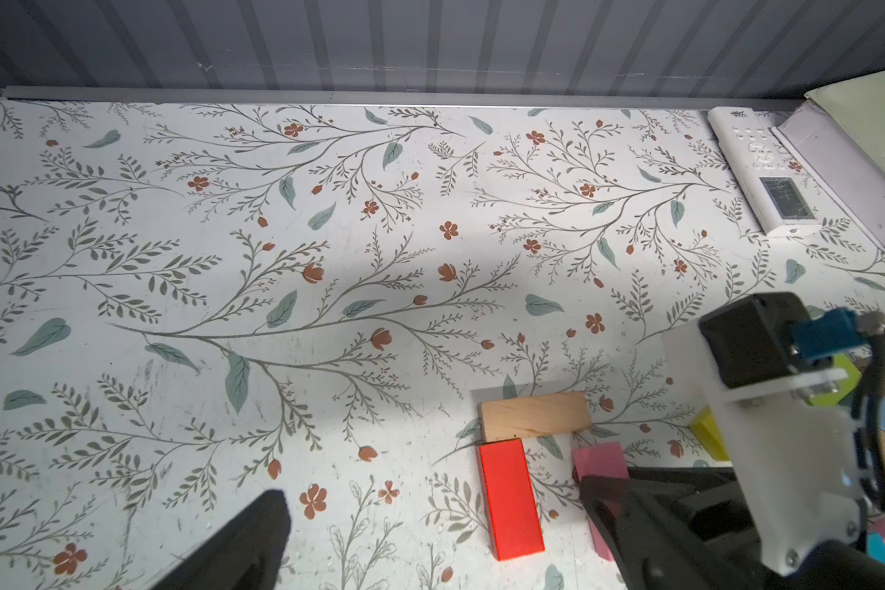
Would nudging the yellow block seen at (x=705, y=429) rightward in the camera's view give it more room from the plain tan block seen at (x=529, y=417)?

yes

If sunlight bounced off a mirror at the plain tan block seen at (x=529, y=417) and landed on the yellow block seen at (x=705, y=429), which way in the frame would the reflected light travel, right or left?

right

